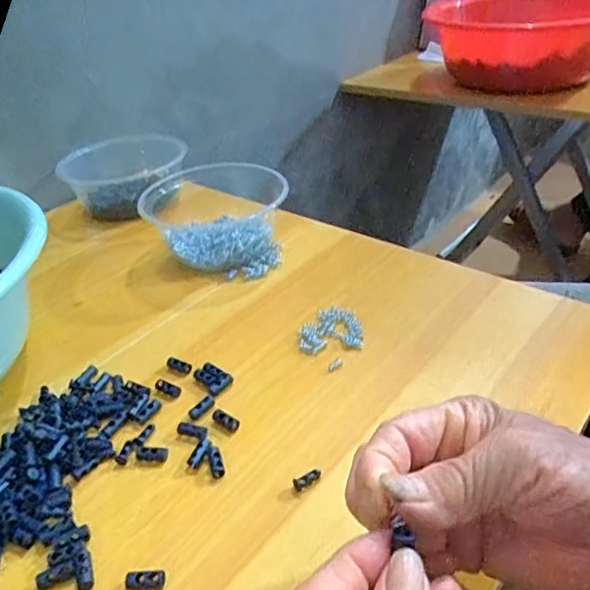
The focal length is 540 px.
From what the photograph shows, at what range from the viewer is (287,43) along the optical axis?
961mm

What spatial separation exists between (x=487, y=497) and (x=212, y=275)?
0.340 metres

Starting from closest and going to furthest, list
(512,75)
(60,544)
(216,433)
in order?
(60,544), (216,433), (512,75)

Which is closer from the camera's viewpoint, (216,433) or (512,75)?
(216,433)

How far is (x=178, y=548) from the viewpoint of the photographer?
0.282 meters

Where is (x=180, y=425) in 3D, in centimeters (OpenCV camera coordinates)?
(-7.3, 8.4, 34.7)

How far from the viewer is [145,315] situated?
45.8 cm

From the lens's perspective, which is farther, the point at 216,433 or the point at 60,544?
the point at 216,433

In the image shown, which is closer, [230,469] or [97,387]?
[230,469]

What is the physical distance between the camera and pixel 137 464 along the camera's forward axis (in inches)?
12.90

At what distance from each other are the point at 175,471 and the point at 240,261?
215 mm

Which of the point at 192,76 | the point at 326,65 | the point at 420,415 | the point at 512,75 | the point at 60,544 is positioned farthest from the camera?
the point at 326,65

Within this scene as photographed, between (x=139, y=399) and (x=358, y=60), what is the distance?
993mm

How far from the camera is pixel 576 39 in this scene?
77.1 centimetres

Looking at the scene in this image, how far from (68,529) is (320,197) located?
33.99 inches

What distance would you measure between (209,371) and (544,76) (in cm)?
77.1

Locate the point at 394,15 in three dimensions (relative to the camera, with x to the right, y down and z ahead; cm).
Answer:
(20.0, -56.1, 109.0)

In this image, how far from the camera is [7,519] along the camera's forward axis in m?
0.295

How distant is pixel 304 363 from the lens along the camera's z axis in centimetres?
39.2

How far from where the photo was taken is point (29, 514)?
0.297 metres

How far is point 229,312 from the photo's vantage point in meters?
0.448

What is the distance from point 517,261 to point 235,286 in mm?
1224

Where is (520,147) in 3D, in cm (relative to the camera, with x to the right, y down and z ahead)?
(43.1, -28.2, 103.8)
